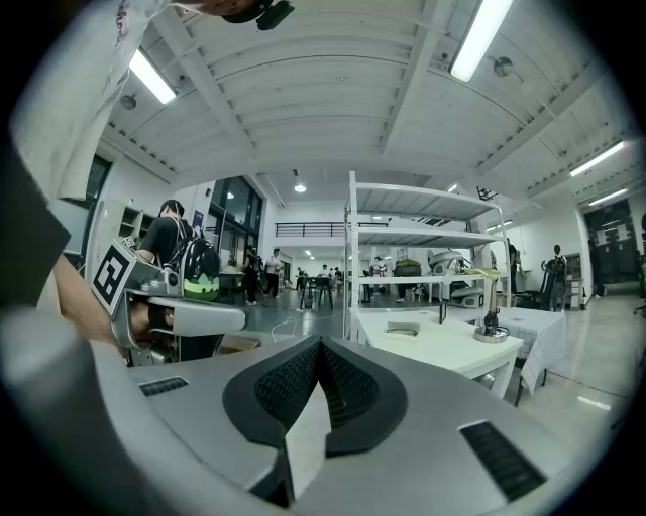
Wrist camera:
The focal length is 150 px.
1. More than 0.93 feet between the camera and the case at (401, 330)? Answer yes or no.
yes
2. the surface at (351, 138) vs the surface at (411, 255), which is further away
the surface at (411, 255)
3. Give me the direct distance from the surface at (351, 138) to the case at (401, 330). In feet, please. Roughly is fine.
7 feet
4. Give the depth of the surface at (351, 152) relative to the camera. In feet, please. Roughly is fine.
6 feet
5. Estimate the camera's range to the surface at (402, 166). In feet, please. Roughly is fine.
6 feet
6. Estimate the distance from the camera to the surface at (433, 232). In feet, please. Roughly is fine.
4 feet
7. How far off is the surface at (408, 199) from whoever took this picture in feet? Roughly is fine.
5 feet
